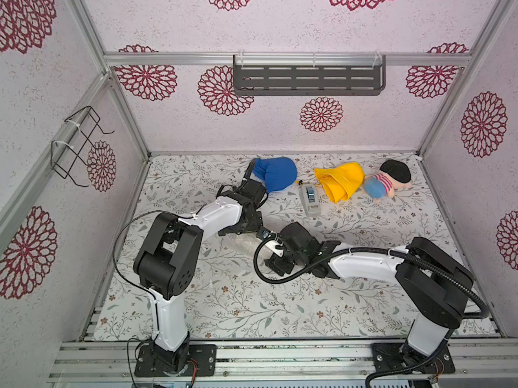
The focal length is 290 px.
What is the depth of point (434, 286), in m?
0.471
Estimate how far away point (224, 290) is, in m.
0.873
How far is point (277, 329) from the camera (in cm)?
80.6
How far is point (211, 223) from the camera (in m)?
0.590
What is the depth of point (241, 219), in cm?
71.8
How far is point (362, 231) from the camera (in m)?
1.006
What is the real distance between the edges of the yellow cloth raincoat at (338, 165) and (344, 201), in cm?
15.2
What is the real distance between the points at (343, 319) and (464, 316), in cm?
41.5
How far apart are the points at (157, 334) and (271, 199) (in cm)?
59.4
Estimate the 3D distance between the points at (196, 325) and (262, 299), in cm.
19.6
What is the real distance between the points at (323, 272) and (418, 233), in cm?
51.2
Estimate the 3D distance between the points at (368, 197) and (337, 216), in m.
0.150
